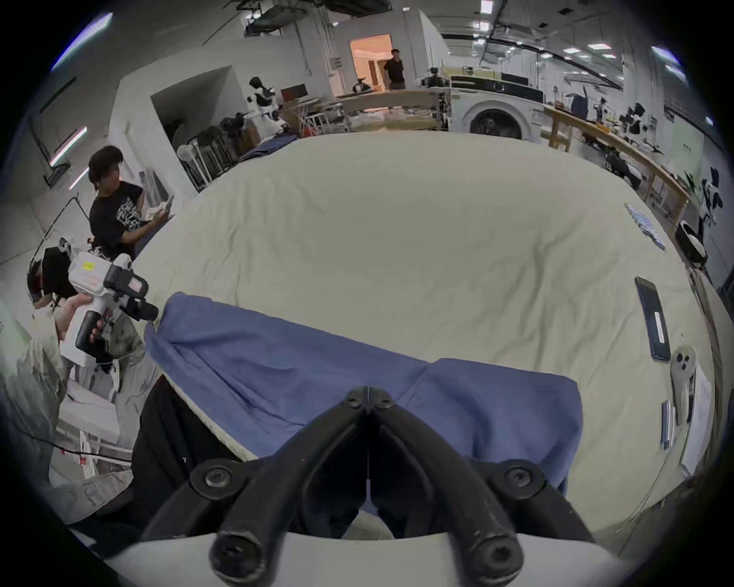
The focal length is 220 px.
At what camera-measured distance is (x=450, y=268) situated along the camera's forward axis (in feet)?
0.946

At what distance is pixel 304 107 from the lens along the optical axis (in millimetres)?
3311

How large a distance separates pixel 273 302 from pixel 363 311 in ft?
0.457

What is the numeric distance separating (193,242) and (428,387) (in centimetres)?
65.9

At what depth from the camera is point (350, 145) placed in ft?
2.343

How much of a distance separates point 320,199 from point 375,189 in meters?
0.125

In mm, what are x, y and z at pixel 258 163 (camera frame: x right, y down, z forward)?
(-502, -602, 806)

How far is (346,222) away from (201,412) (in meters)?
0.398

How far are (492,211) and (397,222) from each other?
7.34 inches

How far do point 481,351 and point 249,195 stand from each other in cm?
70.6

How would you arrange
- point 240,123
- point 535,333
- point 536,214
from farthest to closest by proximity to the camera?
point 240,123 > point 536,214 > point 535,333

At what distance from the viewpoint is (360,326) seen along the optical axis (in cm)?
26.2

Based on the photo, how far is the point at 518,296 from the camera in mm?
240

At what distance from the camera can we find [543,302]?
0.226m

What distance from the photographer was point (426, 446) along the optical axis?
0.068 metres

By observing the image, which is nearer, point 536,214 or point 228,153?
point 536,214

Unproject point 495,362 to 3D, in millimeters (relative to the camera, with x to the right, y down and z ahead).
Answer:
(140, 76, 203)

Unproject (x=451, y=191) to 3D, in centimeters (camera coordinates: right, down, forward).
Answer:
(17.6, -21.3, 40.1)

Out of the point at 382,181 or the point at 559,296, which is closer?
the point at 559,296

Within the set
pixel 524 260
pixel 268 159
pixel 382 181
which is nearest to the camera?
pixel 524 260

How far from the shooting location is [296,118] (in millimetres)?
3401

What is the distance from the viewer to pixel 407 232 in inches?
13.56

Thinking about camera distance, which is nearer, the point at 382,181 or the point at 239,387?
the point at 239,387
